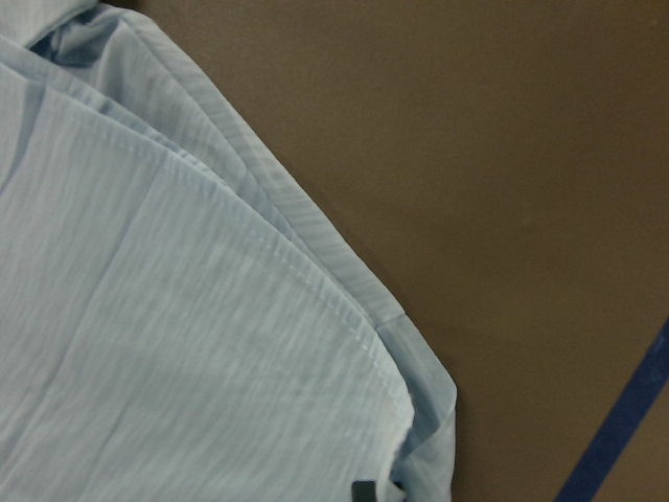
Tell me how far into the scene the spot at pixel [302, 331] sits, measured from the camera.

172 millimeters.

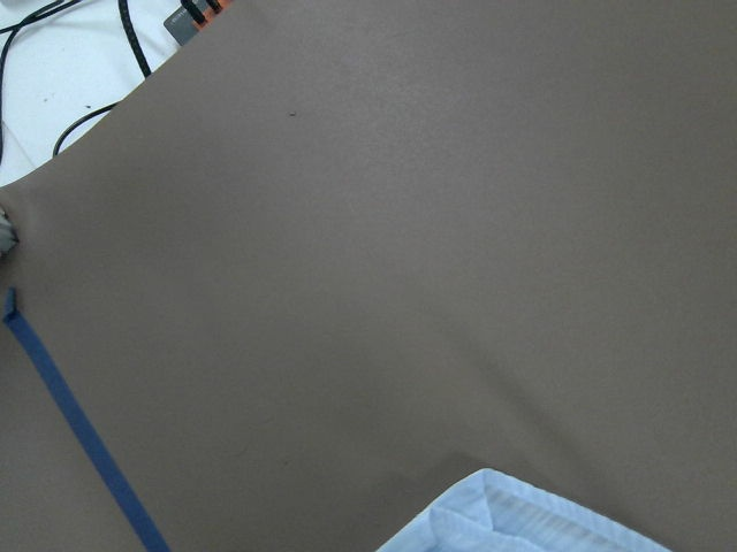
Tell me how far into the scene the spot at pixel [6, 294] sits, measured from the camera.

290 millimeters.

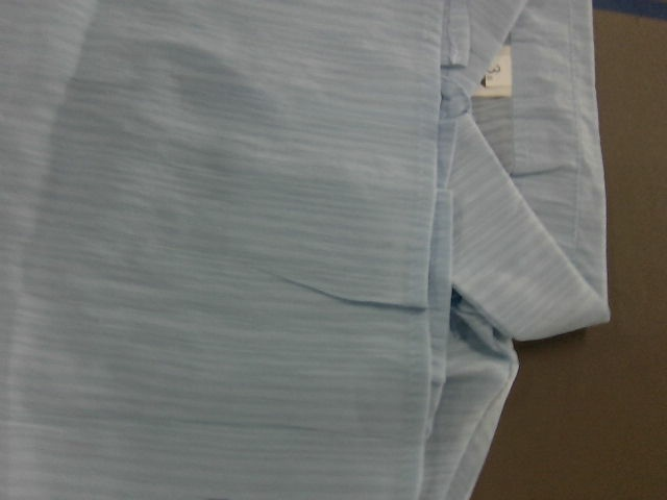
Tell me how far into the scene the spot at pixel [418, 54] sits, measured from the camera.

213 millimeters.

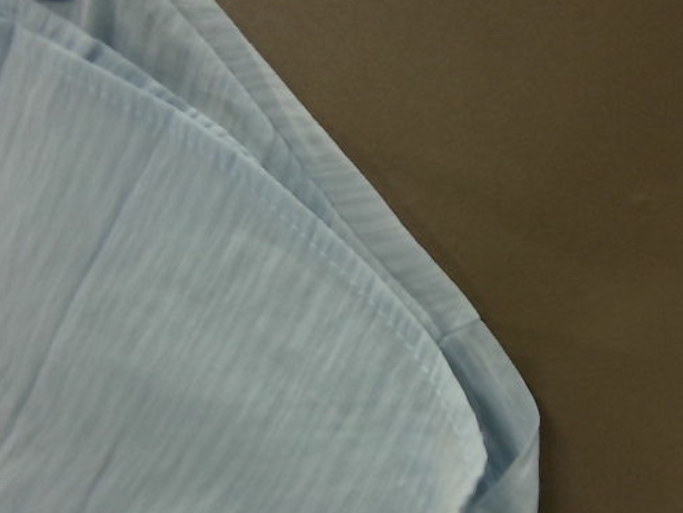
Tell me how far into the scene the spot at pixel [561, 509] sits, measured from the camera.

168 millimeters.

